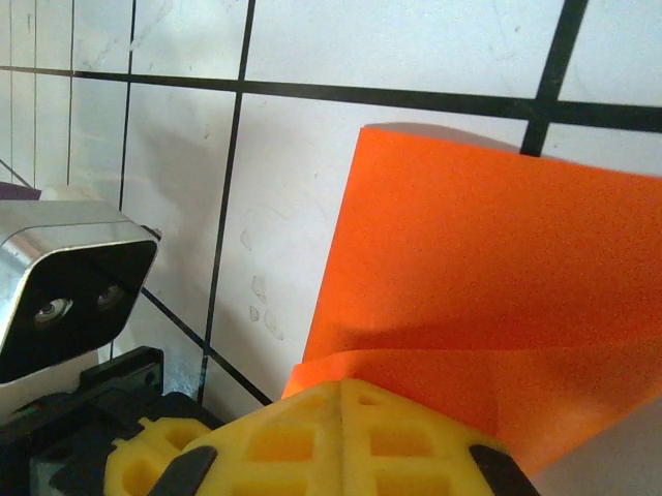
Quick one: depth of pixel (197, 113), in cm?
Around 15.9 centimetres.

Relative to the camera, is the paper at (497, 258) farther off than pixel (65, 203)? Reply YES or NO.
NO

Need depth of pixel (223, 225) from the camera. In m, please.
That's 0.150 metres.

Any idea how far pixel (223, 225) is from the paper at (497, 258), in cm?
~10.2 centimetres

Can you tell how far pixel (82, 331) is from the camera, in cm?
11.7 centimetres or so.

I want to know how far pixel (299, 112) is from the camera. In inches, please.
Close to 4.7 inches.

